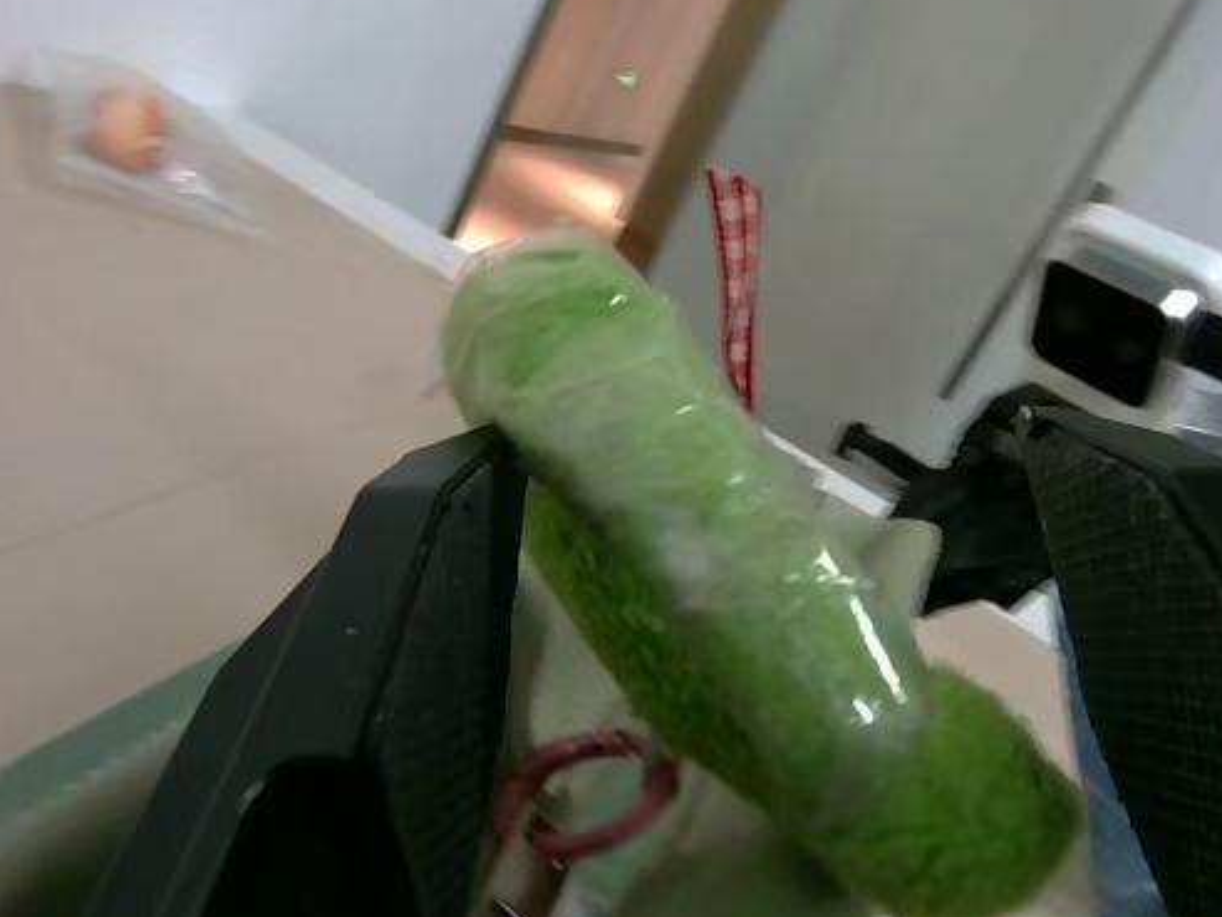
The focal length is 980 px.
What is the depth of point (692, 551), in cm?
8.5
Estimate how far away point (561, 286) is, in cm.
9.4
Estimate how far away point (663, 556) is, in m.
0.09
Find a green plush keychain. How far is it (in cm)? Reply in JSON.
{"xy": [677, 534], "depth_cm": 8.6}
